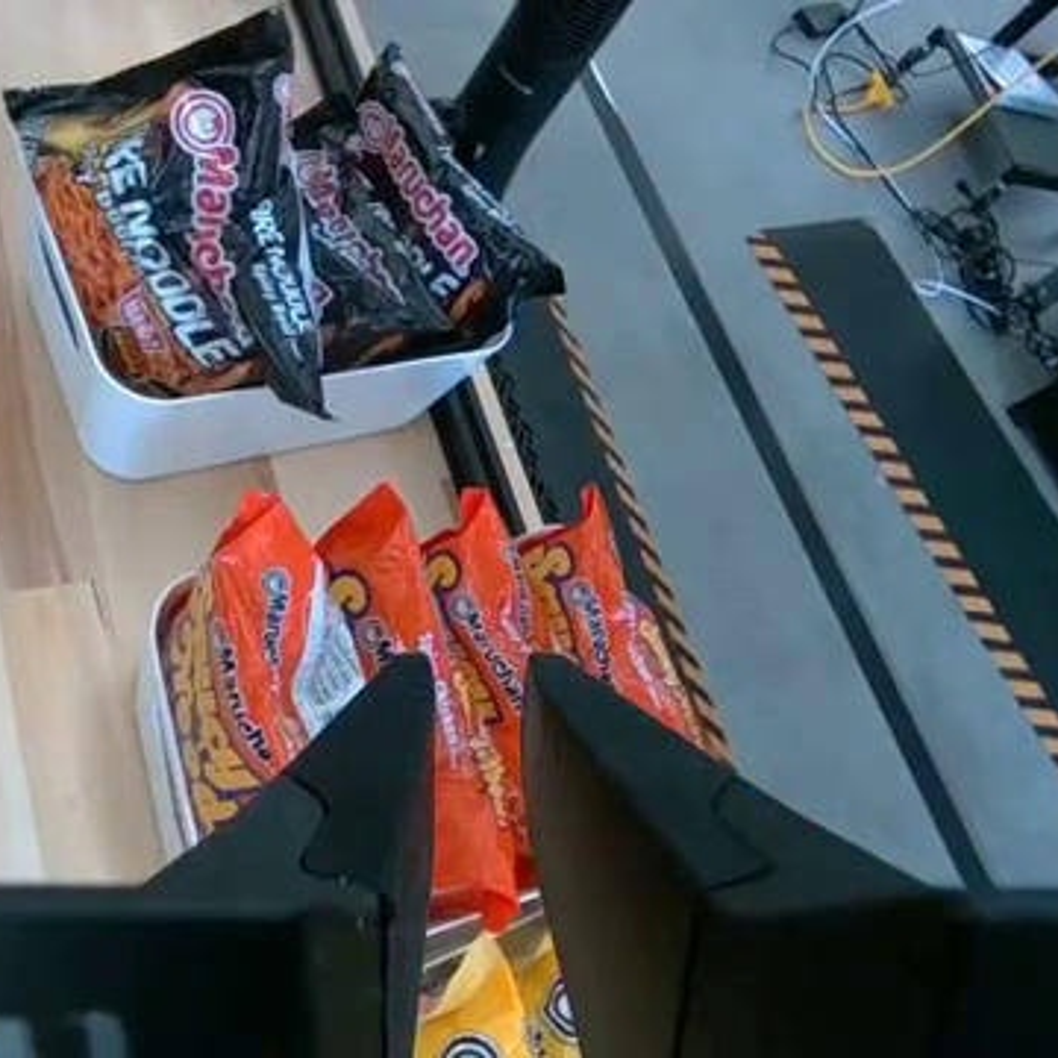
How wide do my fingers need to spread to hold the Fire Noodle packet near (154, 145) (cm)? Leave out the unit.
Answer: 9.6
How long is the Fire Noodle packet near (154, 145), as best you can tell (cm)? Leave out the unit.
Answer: 13.4
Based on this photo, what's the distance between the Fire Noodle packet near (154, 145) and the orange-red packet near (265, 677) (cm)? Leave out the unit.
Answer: 22.4
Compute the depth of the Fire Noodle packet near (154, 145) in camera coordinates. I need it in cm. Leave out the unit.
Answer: 36.8
